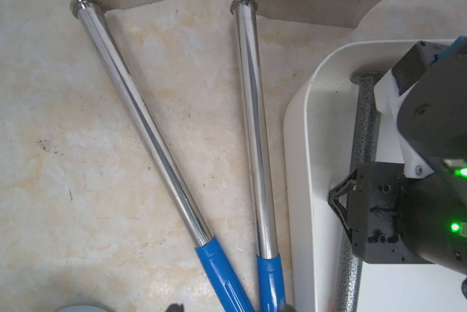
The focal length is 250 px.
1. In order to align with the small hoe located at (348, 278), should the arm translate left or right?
Right.
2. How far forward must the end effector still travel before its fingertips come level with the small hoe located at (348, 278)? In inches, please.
4.3 in.
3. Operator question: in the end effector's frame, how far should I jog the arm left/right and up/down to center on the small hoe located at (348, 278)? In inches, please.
Right: 5.1 in, then down: 4.6 in.
